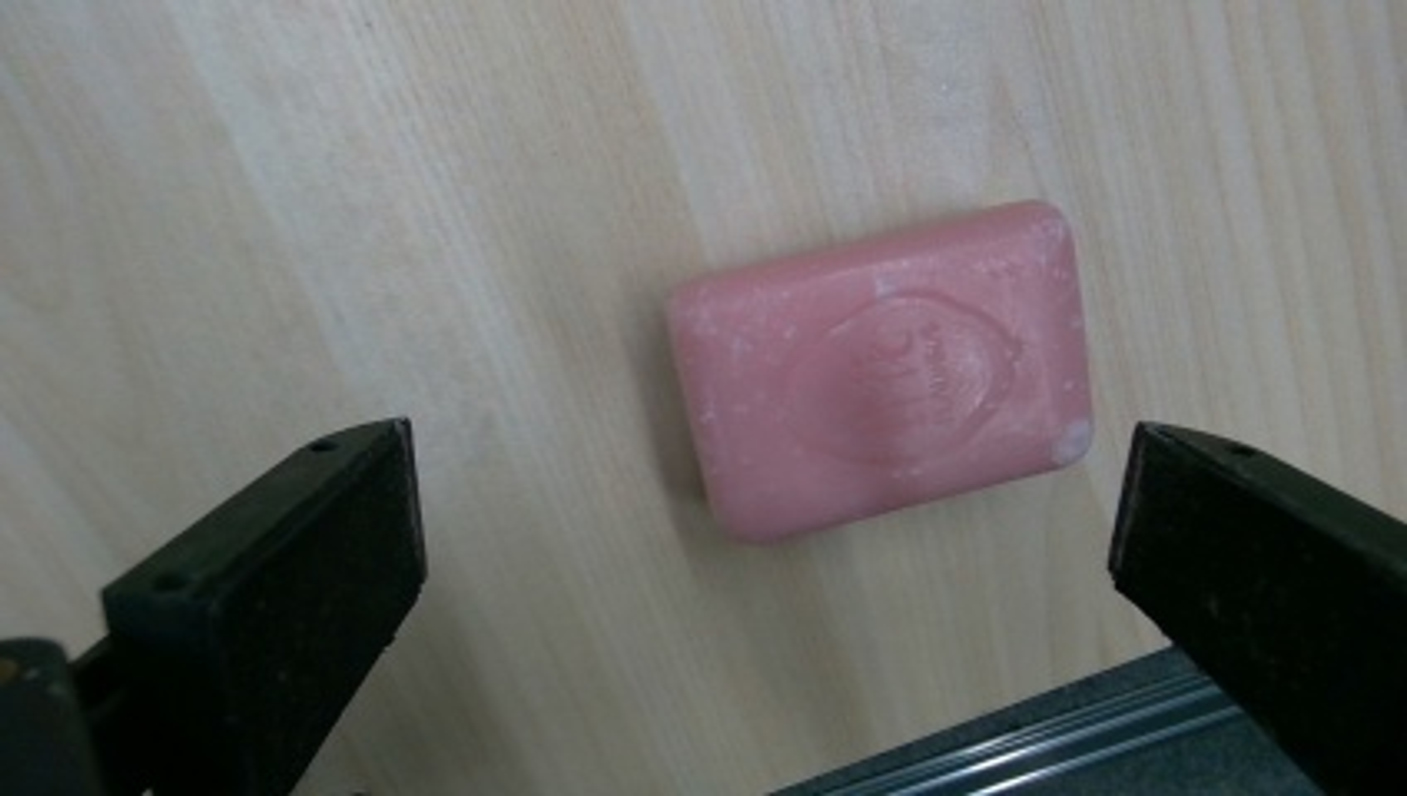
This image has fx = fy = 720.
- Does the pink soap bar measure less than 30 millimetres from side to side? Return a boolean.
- false
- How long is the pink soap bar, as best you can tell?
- about 73 millimetres
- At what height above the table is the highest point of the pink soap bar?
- about 29 millimetres
